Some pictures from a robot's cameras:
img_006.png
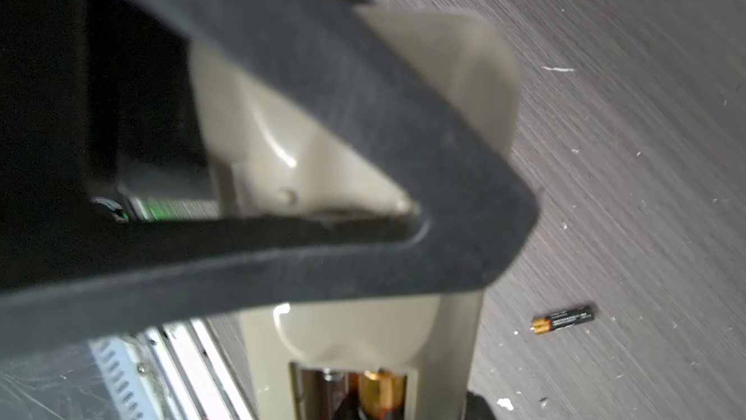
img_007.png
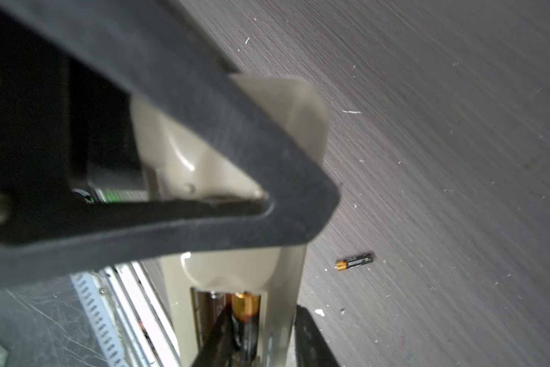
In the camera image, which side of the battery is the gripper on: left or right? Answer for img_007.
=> left
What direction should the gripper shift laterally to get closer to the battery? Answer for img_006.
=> right
